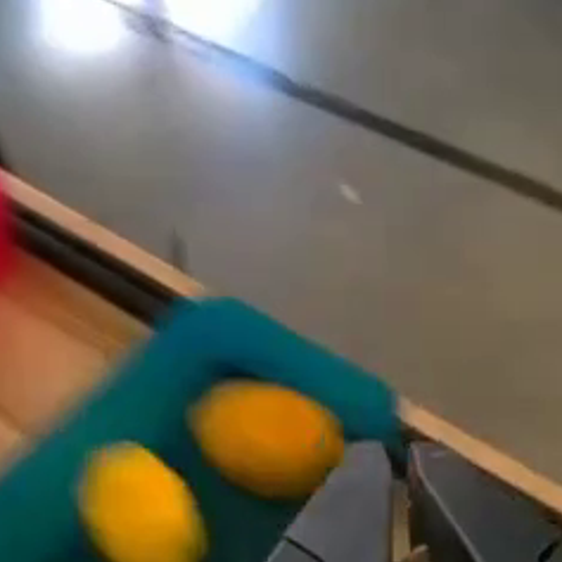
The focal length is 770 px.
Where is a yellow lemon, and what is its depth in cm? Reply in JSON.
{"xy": [264, 430], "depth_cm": 36.0}
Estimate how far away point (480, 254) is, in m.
1.80
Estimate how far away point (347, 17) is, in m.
2.54
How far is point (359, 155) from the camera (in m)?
2.05
